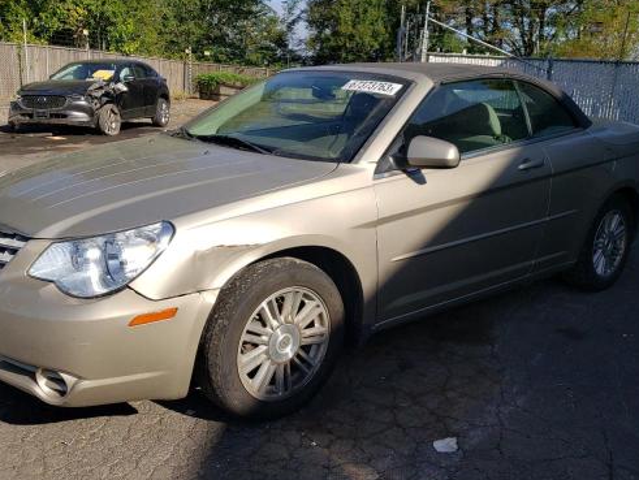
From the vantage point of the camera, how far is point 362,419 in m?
3.39

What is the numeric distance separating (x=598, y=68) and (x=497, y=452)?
13.7 meters

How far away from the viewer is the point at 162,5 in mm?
43806

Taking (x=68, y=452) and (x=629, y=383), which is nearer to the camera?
(x=68, y=452)

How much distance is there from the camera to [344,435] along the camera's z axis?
3.24 meters

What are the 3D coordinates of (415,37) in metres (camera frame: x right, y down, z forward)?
(3.86, -8.14, 29.07)

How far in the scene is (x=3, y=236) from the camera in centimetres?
306

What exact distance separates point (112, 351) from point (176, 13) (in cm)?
4799

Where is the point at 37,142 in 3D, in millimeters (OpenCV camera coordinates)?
(-5394, -1864, 13870)

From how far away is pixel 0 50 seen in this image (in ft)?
79.9

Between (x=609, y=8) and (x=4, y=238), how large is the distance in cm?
3224

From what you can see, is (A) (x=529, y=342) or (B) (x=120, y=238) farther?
(A) (x=529, y=342)

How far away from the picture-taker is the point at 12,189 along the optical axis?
349cm

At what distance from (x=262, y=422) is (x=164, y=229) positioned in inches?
40.1

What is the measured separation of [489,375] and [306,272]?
1292mm

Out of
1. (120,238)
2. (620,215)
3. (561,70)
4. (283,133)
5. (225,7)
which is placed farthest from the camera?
(225,7)

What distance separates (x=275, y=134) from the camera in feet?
13.3

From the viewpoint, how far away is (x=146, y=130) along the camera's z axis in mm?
17271

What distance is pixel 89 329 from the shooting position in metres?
2.74

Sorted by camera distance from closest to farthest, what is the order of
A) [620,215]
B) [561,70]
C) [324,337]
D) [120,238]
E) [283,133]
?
[120,238] → [324,337] → [283,133] → [620,215] → [561,70]

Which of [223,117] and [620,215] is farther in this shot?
[620,215]

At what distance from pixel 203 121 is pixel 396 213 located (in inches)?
62.8

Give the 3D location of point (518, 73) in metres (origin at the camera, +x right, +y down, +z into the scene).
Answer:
(1.32, -1.10, 4.78)
